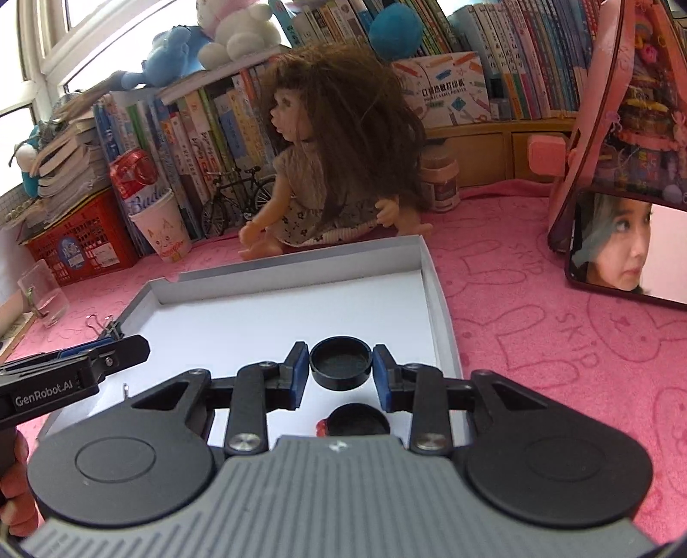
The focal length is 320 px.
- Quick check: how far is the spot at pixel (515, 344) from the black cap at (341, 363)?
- 118 mm.
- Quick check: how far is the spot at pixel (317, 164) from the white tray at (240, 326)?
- 187 mm.
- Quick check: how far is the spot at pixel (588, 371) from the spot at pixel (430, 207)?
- 257 mm.
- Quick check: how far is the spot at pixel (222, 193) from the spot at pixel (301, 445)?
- 465 mm.
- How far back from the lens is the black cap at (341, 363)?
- 152 mm.
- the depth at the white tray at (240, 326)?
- 266 mm.
